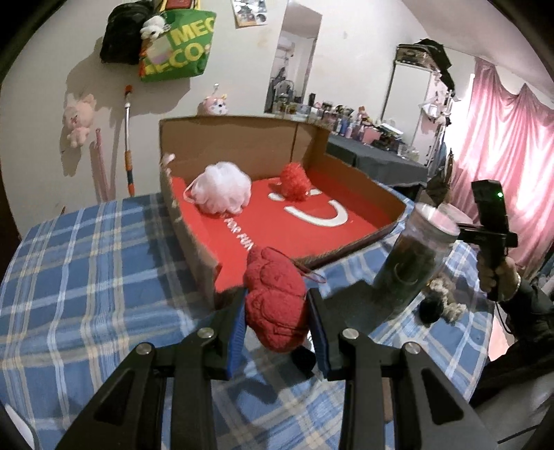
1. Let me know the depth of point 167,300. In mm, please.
184 millimetres
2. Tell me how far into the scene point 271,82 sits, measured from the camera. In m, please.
1.080 metres
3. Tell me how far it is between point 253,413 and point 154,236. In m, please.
0.241 metres
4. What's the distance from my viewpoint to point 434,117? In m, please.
1.242 metres
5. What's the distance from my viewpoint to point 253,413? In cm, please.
12.0 centimetres
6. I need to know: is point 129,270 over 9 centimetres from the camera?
yes
